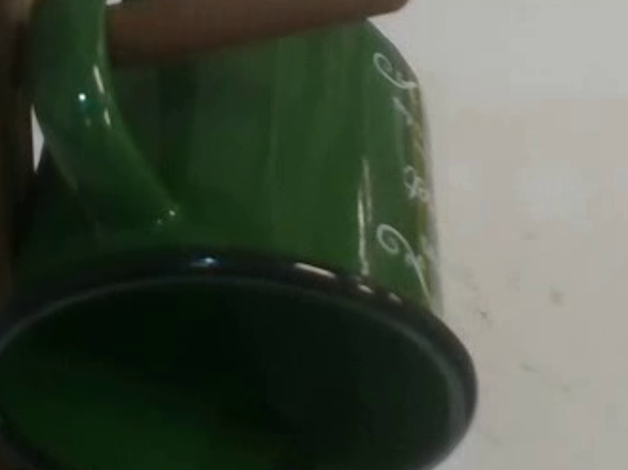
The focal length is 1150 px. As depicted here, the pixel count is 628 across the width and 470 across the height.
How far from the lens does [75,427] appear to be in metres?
0.223

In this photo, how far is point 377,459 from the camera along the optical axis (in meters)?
0.225

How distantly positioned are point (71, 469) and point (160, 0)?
0.093 m

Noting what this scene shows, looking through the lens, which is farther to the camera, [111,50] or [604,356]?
[604,356]

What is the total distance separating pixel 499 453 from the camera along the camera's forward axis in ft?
1.492

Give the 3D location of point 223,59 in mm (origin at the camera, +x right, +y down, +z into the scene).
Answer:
(-16, -30, 202)

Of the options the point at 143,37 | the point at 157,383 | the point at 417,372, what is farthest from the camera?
the point at 157,383

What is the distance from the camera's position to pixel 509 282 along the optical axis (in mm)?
499

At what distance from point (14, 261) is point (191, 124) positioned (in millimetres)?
50

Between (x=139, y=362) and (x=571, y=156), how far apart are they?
0.350m

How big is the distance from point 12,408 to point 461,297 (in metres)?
0.304

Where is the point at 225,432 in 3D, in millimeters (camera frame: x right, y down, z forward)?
(-18, 41, 235)

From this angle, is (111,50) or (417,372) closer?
(111,50)

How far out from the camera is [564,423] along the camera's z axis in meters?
0.468

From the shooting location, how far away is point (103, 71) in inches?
6.71

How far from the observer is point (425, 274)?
0.637ft

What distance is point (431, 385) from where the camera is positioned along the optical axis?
203mm

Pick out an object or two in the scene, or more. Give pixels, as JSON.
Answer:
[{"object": "green mug", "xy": [246, 303]}]
